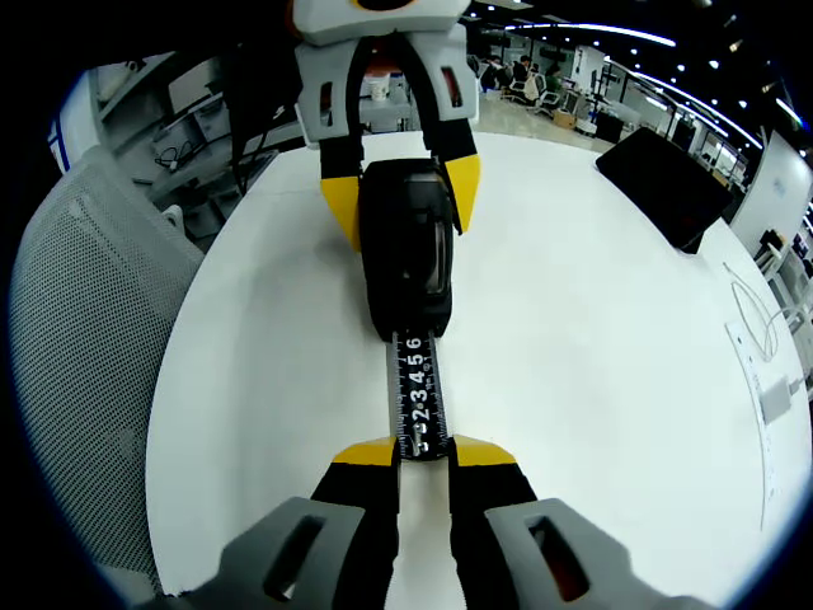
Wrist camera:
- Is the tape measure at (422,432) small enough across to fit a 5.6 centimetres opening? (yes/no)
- yes
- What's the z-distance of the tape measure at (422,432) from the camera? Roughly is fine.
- 5 inches
